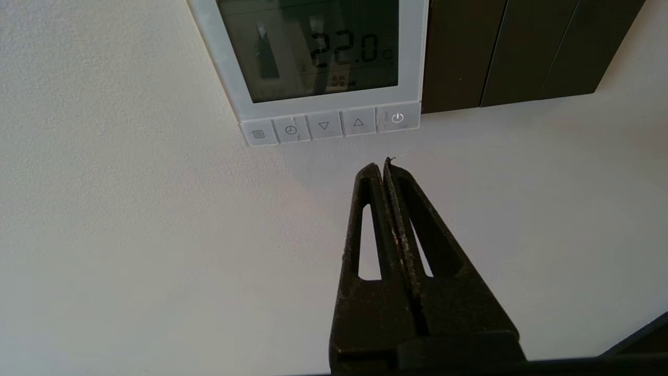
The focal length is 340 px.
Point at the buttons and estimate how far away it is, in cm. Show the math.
Position in the image: (325, 126)
Edge pixels: (309, 127), (341, 123)
Size in the image = √((341 − 309)² + (127 − 123)²) = 32 px
True size ≈ 1.5 cm
Depth = focal length × true size ÷ size in the image = 340 × 1.5 ÷ 32 = 15.9 cm
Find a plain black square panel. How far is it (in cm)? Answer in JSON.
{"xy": [522, 47], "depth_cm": 14.0}
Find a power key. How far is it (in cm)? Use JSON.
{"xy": [397, 119], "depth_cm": 15.8}
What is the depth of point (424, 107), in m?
0.162
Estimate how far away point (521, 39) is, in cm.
13.8
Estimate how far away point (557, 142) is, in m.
0.196
